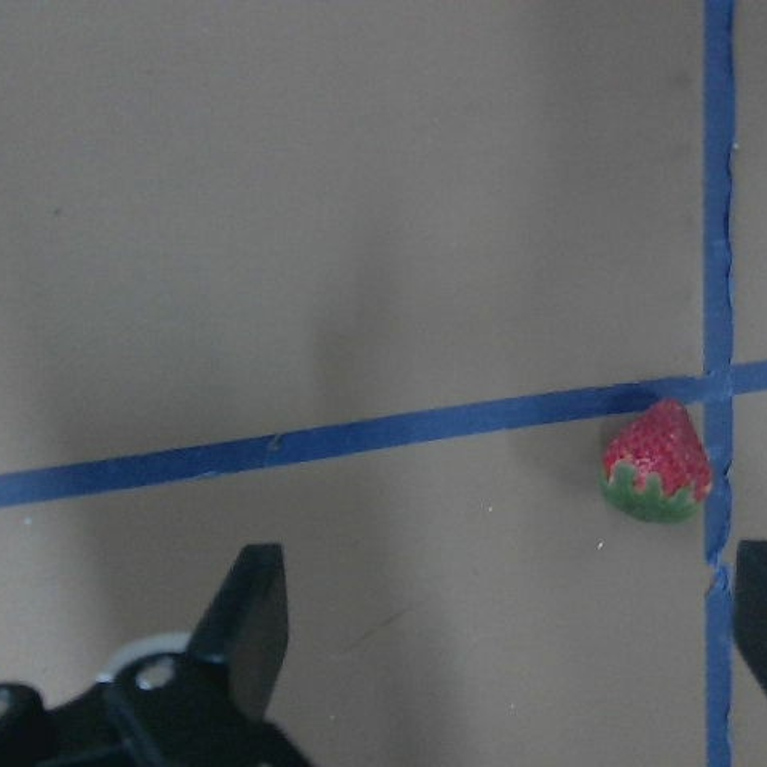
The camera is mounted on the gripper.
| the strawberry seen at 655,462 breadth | 3 cm |
